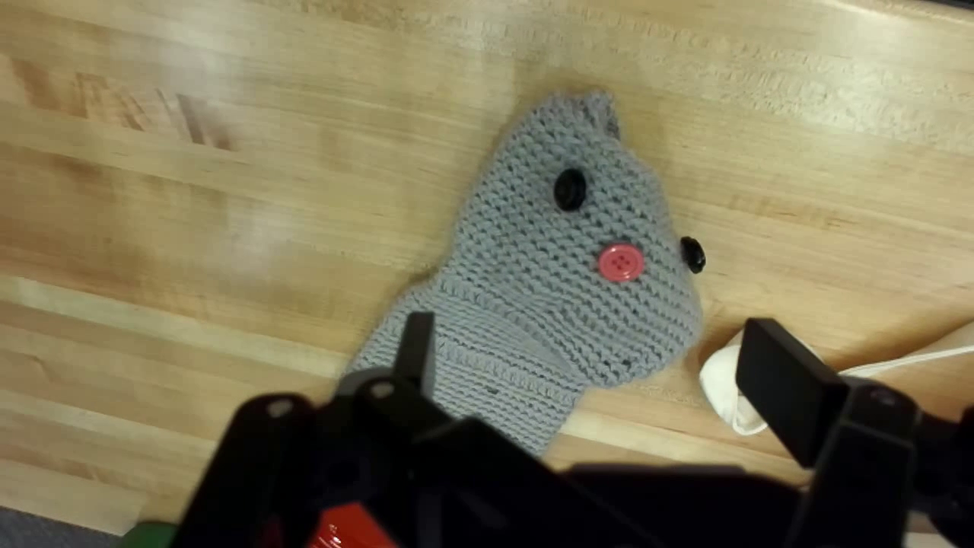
I'm wondering whether the pink button is less wide than 4.7 centimetres.
Yes
How far away from the viewer does the pink button sit (centimetres)? Round it.
24
